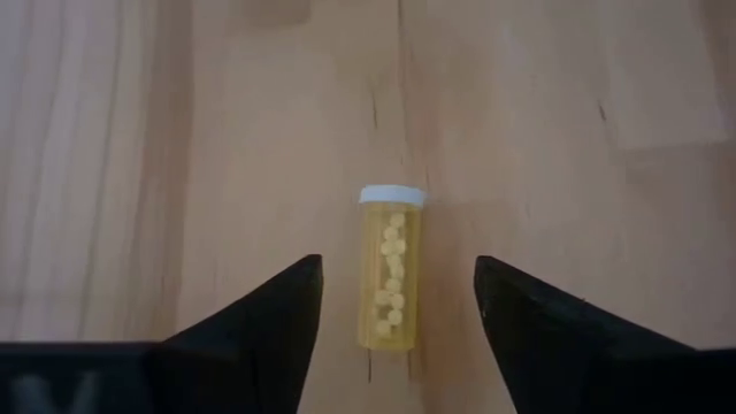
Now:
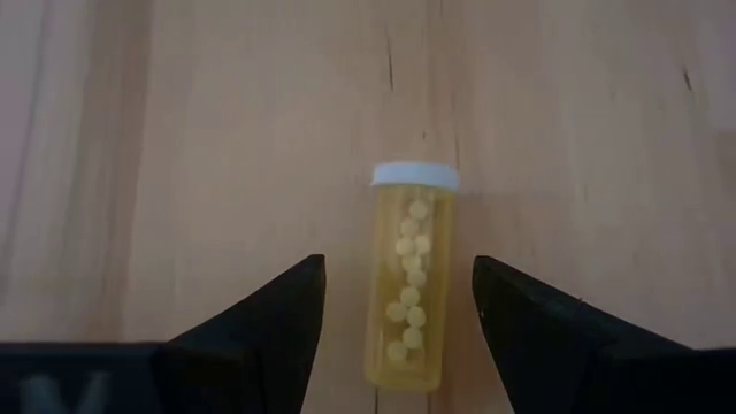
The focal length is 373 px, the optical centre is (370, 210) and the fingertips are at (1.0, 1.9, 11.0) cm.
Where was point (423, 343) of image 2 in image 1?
[403, 320]
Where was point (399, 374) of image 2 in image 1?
[385, 341]
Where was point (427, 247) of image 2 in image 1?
[403, 249]
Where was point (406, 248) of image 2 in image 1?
[388, 249]
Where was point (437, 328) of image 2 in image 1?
[411, 308]
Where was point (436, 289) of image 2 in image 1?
[410, 279]
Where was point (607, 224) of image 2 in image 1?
[547, 228]
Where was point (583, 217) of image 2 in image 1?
[528, 223]
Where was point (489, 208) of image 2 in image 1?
[455, 217]
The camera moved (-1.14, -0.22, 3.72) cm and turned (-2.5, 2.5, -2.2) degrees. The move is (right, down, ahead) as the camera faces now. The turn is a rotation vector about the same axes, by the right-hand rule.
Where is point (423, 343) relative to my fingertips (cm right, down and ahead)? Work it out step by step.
Same point in image 1: (403, 320)
Lens distortion: small
Without the rotation = (403, 320) rotated by (2.5, -2.5, 2.2) degrees = (382, 303)
Disparity in x = 382 - 423 = -41 px
Pixels from centre = 382 - 370 = 12 px
Depth = (focal length * move right - pixels from centre * move ahead) / disparity = (373 * (-1.14) - 12 * 3.72) / (-41) = (-425.22 - 44.64) / (-41) = -469.86 / (-41) = 11.5 cm
Right of the camera = (x - centre x) * depth / focal length = (423 - 370) * 11.5 / 373 = 1.6 cm
Down from the camera = (y - centre y) * depth / focal length = (343 - 210) * 11.5 / 373 = 4.1 cm
From the fingertips = (right, down, depth) - fingertips = (1.6, 4.1, 11.5) - (1.0, 1.9, 11.0) = (0.6, 2.2, 0.5) cm
Between the fingers? no
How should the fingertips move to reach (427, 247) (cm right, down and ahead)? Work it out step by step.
Same point in image 1: (403, 249)
Lens distortion: small
Without the rotation = (403, 249) rotated by (2.5, -2.5, 2.2) degrees = (385, 233)
Disparity in x = 385 - 427 = -42 px
Pixels from centre = 385 - 370 = 15 px
Depth = (focal length * move right - pixels from centre * move ahead) / disparity = (373 * (-1.14) - 15 * 3.72) / (-42) = (-425.22 - 55.8) / (-42) = -481.02 / (-42) = 11.5 cm
Right of the camera = (x - centre x) * depth / focal length = (427 - 370) * 11.5 / 373 = 1.8 cm
Down from the camera = (y - centre y) * depth / focal length = (247 - 210) * 11.5 / 373 = 1.1 cm
From the fingertips = (right, down, depth) - fingertips = (1.8, 1.1, 11.5) - (1.0, 1.9, 11.0) = (0.8, -0.8, 0.5) cm
Between the fingers? maybe
